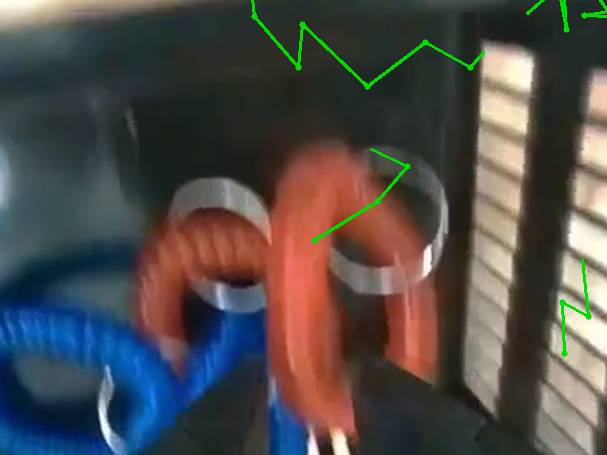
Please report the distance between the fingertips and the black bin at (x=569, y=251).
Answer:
49 mm.
